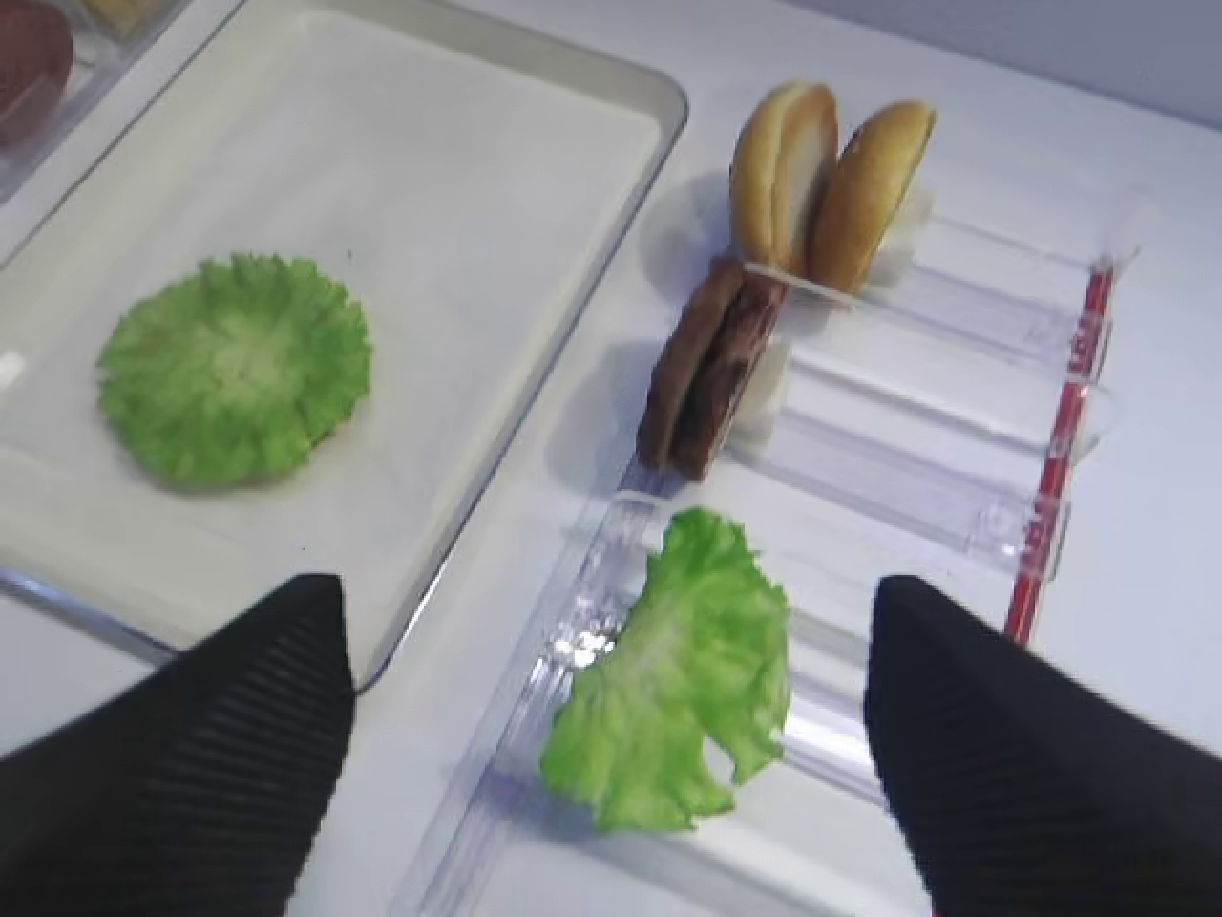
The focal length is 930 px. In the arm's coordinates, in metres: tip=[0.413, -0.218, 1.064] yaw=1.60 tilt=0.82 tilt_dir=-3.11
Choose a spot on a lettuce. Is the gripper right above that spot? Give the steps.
Lettuce: at (694, 673)
Where the gripper would land: (613, 767)
Error right in the image ≈ 0.026 m
Error up in the image ≈ 0.027 m
Image right, in the arm's axes = (cos(yaw), sin(yaw)) = (cos(1.60), sin(1.60)) = (-0.029, 1.000)
Image up, in the arm's axes = (-sin(yaw), cos(yaw)) = (-1.000, -0.029)
Move = error right × image right + error up × image up = 0.026 × (-0.029, 1.000) + 0.027 × (-1.000, -0.029) = (-0.028, 0.025) m
New position = tip + move = (0.413, -0.218) + (-0.028, 0.025) = (0.385, -0.193) m
Length of the move = √((-0.028)² + 0.025²) = 0.038 m
Lined up (within 0.02 m)? 0.038 ≥ 0.02, so no
